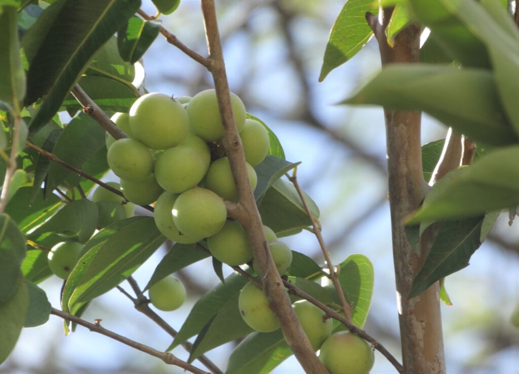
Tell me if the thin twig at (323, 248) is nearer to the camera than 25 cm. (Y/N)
N.
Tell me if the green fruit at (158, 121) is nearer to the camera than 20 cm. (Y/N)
N.
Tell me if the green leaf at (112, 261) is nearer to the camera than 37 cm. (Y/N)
N.
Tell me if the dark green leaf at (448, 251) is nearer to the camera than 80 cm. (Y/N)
Y.
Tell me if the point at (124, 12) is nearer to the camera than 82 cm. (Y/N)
Y.
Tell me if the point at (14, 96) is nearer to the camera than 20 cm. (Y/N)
N.
